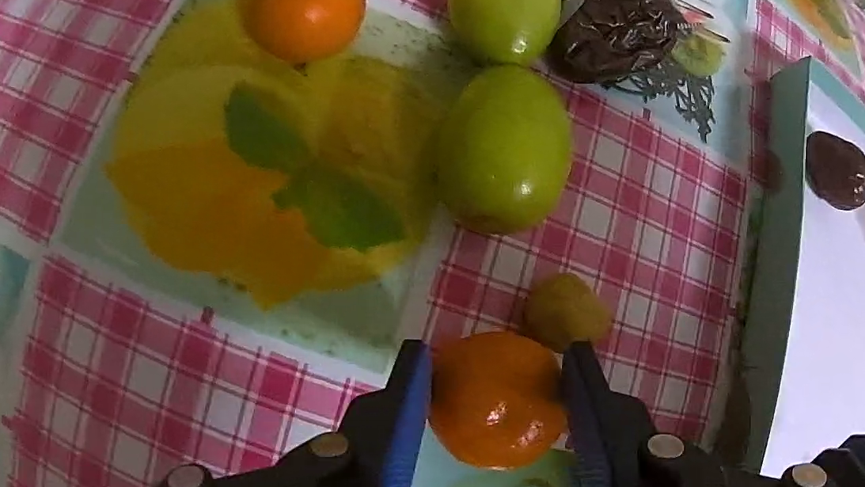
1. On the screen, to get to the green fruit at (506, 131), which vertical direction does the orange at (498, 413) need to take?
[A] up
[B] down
[A] up
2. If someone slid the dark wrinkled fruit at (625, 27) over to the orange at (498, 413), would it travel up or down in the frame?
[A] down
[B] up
[A] down
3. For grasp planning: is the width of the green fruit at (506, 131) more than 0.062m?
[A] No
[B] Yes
[A] No
